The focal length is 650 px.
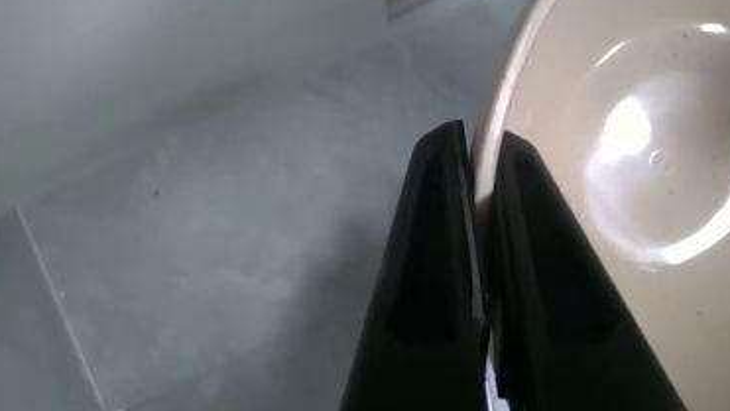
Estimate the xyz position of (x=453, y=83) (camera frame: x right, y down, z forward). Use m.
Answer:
(0.101, -0.139, 0.715)

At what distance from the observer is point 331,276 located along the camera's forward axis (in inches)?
28.12

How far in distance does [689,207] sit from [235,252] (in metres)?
0.600

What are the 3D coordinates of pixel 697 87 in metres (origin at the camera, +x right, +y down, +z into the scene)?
(0.087, -0.031, 0.158)

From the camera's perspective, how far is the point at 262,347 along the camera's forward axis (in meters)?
0.715

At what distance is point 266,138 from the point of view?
0.720 metres

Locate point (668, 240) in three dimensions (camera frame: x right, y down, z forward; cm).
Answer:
(8.1, 1.0, 16.5)

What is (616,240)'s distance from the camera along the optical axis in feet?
0.535

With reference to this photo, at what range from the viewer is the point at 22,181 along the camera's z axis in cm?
55.7

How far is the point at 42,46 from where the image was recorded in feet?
1.189

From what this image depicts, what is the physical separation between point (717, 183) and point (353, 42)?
0.456 meters

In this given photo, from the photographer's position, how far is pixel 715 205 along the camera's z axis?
0.165 meters

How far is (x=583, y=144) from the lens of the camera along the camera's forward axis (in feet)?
0.518

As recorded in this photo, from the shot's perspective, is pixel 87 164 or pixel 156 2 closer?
pixel 156 2

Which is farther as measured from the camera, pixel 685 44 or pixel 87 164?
pixel 87 164

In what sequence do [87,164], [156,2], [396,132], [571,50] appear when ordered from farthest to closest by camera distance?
[396,132], [87,164], [156,2], [571,50]

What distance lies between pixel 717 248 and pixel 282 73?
1.543 feet

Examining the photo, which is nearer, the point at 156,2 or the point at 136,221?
the point at 156,2

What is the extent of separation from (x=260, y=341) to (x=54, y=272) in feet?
0.766

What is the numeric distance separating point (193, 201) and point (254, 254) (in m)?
0.088

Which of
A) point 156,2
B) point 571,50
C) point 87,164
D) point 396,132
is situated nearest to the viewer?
point 571,50

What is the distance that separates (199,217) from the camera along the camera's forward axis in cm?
72.0

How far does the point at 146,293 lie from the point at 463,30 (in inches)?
17.90
